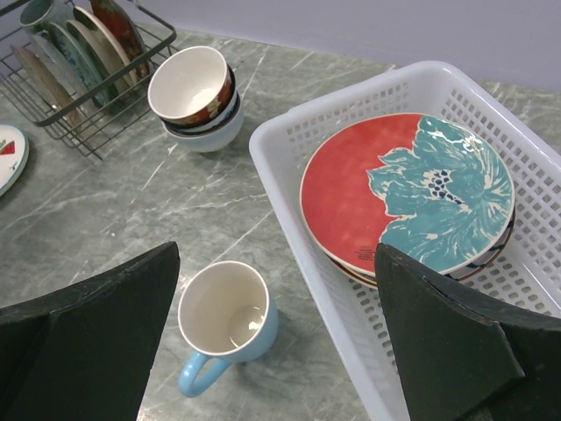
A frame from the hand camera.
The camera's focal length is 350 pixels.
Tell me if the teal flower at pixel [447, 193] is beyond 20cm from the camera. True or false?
True
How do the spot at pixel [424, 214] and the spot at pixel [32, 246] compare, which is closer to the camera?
The spot at pixel [424, 214]
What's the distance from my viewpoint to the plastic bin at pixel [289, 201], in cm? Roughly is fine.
36cm
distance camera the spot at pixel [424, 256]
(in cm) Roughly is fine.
32cm
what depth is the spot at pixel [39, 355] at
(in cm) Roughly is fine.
7cm
